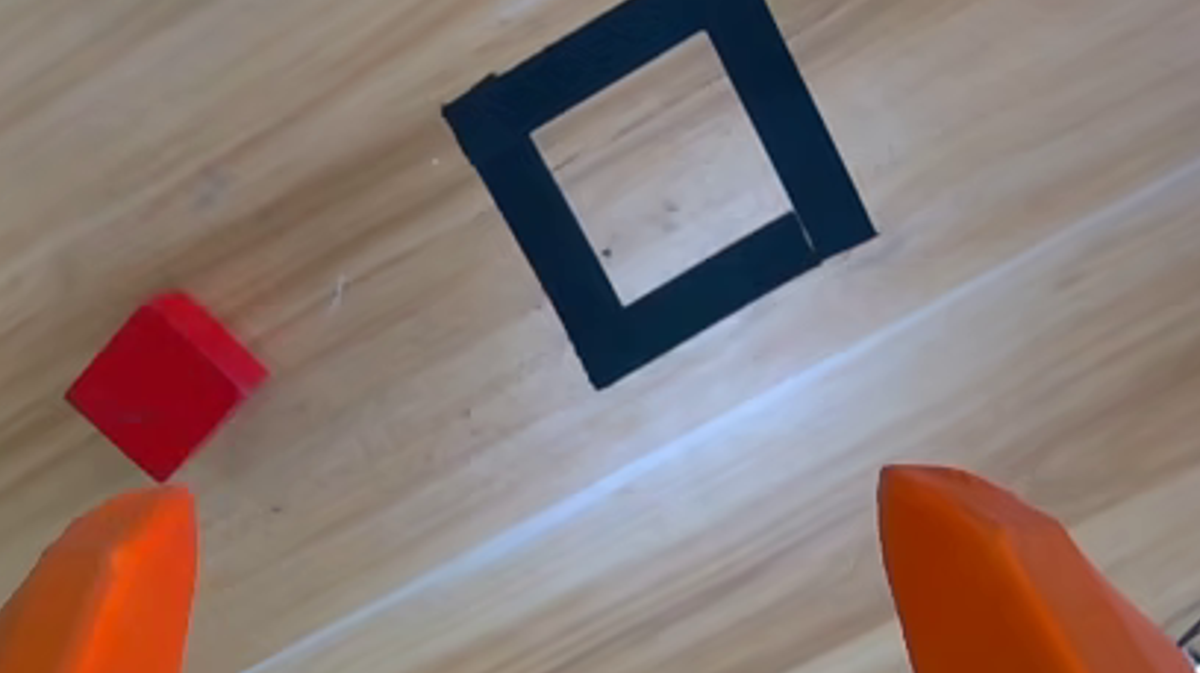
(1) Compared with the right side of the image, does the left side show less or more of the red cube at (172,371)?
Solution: more
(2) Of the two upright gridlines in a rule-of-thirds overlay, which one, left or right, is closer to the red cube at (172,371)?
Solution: left
